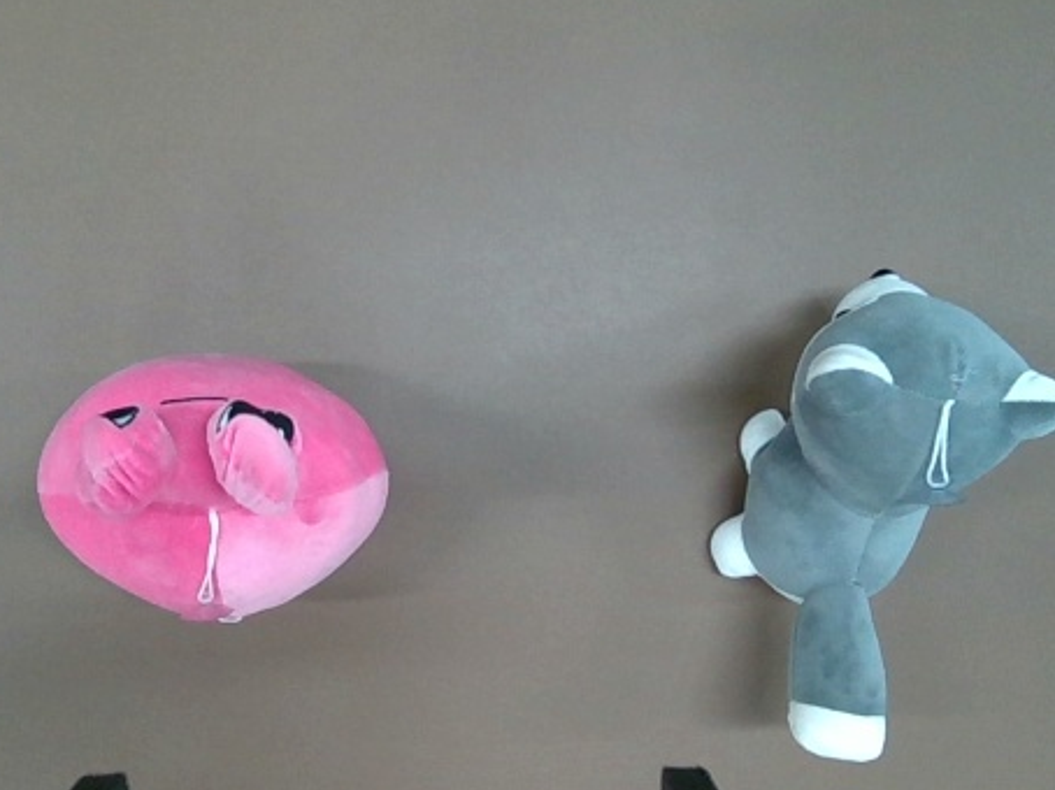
1. Suppose this photo were printed on window glass so it reads correctly from indoors. Seen from indoors, is the hot-pink round pink toy to the right or left of the grey-and-white plush dog?
left
2. If a pan meant to centre the hot-pink round pink toy went the wrong way, which edge of the view would the hot-pink round pink toy drift toward, right or left?
left
